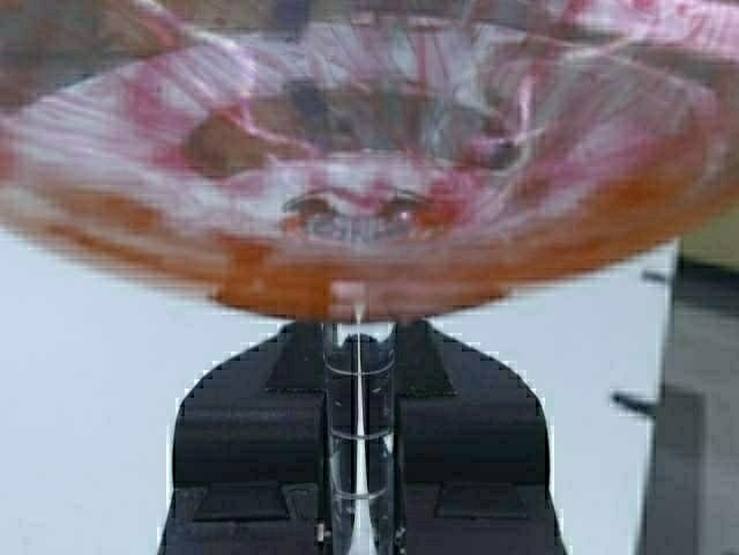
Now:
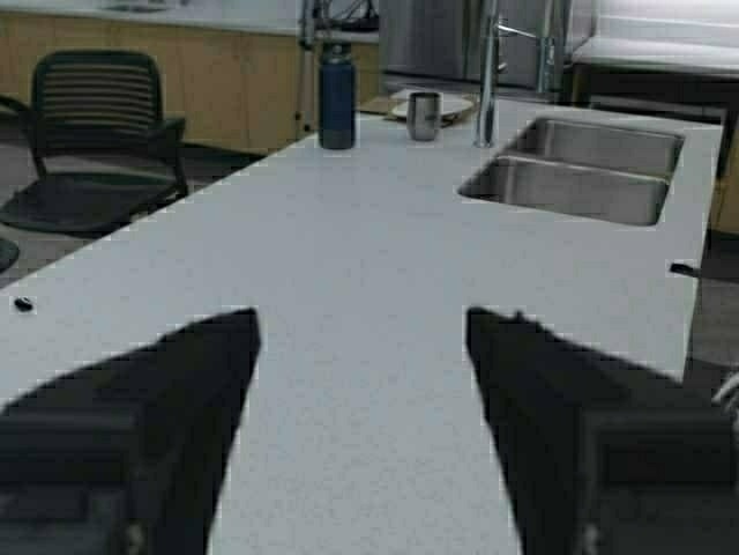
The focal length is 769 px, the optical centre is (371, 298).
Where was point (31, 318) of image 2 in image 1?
out of view
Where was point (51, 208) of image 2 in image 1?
out of view
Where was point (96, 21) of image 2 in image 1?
out of view
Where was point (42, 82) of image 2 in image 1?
out of view
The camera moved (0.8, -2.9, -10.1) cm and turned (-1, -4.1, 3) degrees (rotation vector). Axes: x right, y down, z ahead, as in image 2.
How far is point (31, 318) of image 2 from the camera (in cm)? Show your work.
Same point in image 1: out of view, so can't triangulate
Estimated depth ≈ 100.8 cm
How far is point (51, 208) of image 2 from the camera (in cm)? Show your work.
Same point in image 1: out of view, so can't triangulate
Estimated depth ≈ 213.5 cm
